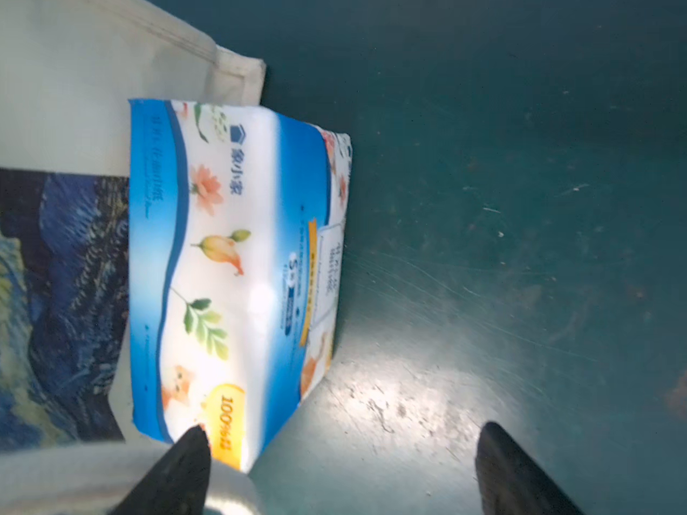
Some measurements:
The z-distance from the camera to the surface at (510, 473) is 7.8 cm.
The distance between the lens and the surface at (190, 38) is 17.4 cm.
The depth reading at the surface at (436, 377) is 20.9 cm.
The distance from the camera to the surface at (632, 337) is 18.0 cm.
